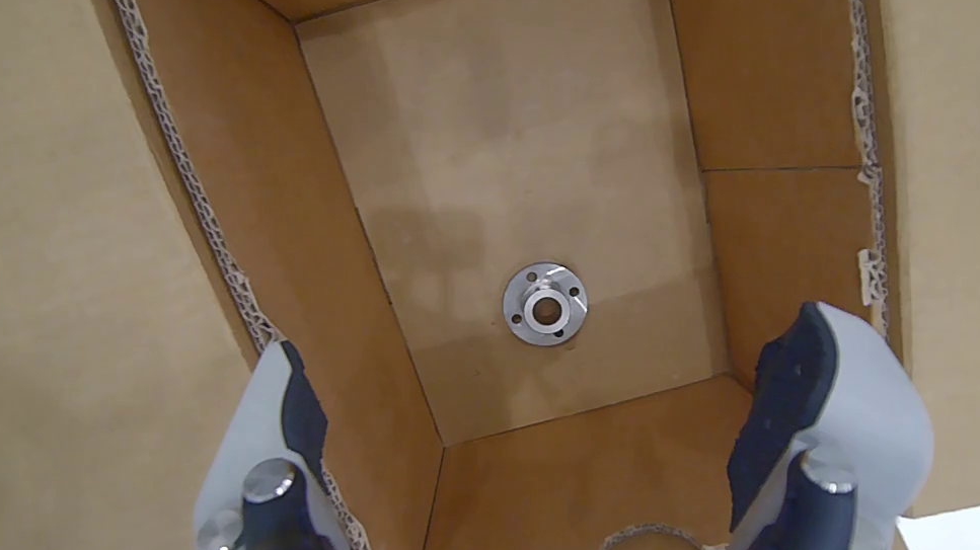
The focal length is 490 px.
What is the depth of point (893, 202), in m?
0.17
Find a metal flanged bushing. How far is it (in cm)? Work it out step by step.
Pixel: (545, 300)
Opposite edges: (519, 338), (570, 270)
Apparent span = √((570 − 519)² + (338 − 270)²) = 85 px
Physical span ≈ 5.6 cm
Depth = focal length × physical span ÷ apparent span = 490 × 5.6 ÷ 85 = 32.3 cm
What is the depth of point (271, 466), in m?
0.08
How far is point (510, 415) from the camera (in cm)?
34.9
